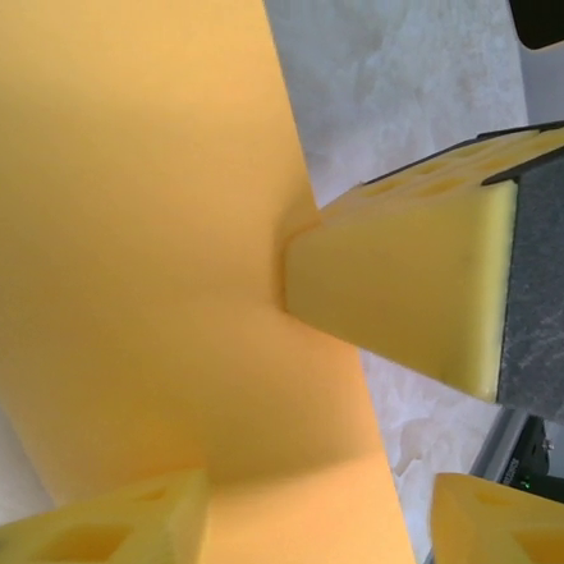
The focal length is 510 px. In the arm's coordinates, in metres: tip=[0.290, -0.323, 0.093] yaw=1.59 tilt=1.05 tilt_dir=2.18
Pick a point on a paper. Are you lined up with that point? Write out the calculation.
Paper: at (109, 230)
Where the gripper would land if it went straight down: (281, 485)
Gap right in the image ≈ -0.031 m
Gap up in the image ≈ 0.047 m
Image right, in the arm's axes = (cos(yaw), sin(yaw)) = (cos(1.59), sin(1.59)) = (-0.019, 1.000)
Image up, in the arm's axes = (-sin(yaw), cos(yaw)) = (-1.000, -0.019)
Move = gap right · image right + gap up · image up = -0.031 · (-0.019, 1.000) + 0.047 · (-1.000, -0.019) = (-0.046, -0.032) m
Target = tip + move = (0.290, -0.323) + (-0.046, -0.032) = (0.244, -0.355) m
Distance to move = √((-0.046)² + (-0.032)²) = 0.056 m
Lined up (within 0.02 m)? 0.056 ≥ 0.02, so no
